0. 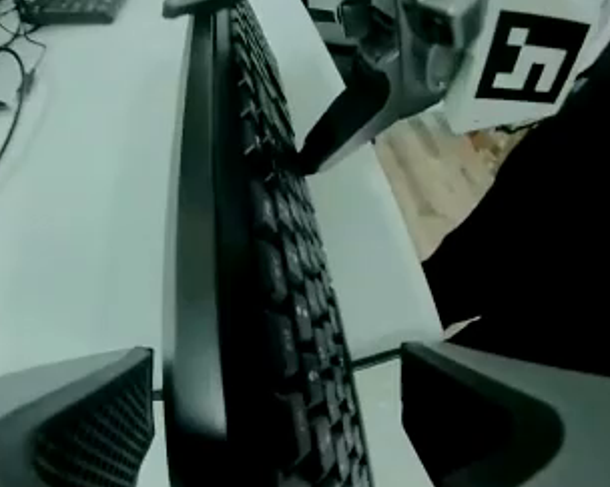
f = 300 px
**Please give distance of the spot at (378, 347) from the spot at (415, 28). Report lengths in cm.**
19 cm

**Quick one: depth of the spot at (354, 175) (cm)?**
25 cm

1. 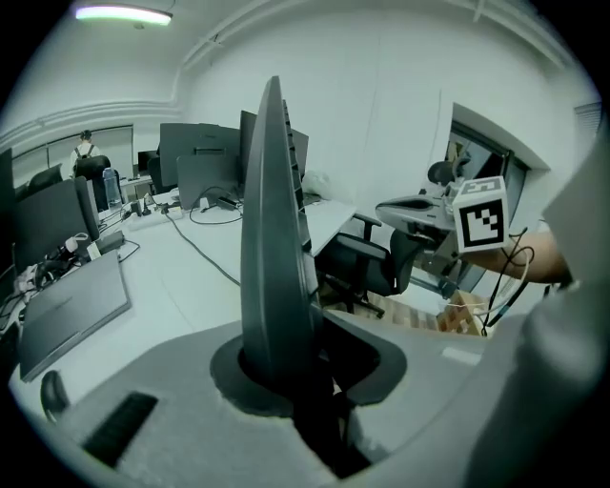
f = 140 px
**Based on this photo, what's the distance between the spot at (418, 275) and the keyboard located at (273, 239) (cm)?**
219 cm

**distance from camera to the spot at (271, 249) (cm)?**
8 cm

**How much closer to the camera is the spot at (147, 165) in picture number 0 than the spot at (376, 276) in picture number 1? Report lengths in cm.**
51 cm

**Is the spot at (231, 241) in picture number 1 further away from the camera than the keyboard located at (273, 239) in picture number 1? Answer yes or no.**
yes

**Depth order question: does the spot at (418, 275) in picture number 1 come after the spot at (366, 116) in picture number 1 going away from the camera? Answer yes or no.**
yes

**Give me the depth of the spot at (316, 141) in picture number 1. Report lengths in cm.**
114 cm

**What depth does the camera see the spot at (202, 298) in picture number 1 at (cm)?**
24 cm

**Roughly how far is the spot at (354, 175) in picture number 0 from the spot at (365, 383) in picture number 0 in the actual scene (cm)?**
16 cm

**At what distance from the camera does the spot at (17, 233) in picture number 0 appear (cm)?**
17 cm

